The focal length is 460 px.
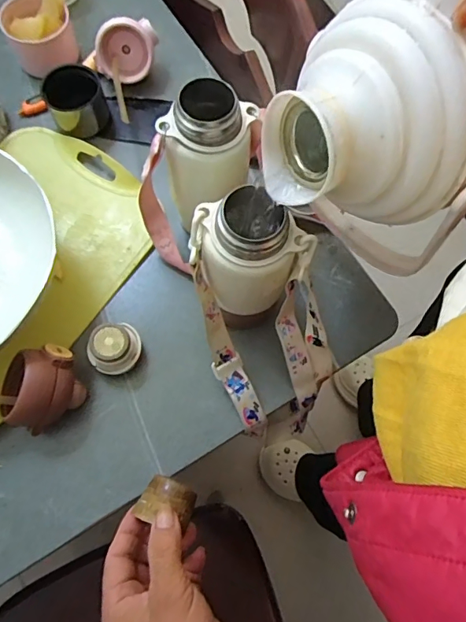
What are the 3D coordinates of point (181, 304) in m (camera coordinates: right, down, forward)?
(-0.058, -0.007, 0.515)

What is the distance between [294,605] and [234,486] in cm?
30.6

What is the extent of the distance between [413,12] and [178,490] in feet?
1.145

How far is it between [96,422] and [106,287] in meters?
0.149

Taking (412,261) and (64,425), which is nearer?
(412,261)

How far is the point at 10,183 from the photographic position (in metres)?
0.468

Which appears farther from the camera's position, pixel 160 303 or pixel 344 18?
pixel 160 303

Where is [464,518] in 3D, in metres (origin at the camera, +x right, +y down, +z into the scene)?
(0.087, 0.078, 0.170)

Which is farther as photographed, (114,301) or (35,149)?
(35,149)

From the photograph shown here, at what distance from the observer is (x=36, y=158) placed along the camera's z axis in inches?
22.33

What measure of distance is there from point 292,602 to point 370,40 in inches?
46.10

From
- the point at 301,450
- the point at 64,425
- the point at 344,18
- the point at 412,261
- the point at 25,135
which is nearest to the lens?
the point at 344,18

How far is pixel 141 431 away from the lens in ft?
1.545

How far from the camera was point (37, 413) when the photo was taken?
1.414ft

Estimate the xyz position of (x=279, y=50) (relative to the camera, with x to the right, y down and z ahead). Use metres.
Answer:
(0.058, -0.325, 0.577)

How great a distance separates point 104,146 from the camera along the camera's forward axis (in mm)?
582

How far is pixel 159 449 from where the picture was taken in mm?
463

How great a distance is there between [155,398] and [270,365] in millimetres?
131

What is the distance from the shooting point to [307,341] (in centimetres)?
46.4

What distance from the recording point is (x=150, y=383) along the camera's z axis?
0.487 m

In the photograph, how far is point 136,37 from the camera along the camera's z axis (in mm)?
574

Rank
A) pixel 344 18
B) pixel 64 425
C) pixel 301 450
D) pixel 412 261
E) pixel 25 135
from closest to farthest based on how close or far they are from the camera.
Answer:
1. pixel 344 18
2. pixel 412 261
3. pixel 64 425
4. pixel 25 135
5. pixel 301 450

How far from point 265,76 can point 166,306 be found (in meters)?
0.351
